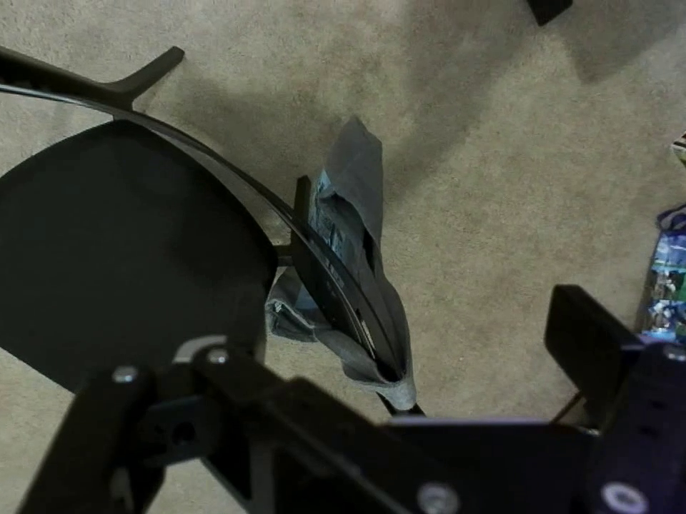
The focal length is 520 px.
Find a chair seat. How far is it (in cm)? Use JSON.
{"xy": [103, 261], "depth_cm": 78.2}
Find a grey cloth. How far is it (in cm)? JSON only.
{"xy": [345, 204], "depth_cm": 66.9}
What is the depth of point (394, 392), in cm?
43.9
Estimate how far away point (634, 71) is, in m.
1.237
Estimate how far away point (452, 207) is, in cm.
134.5
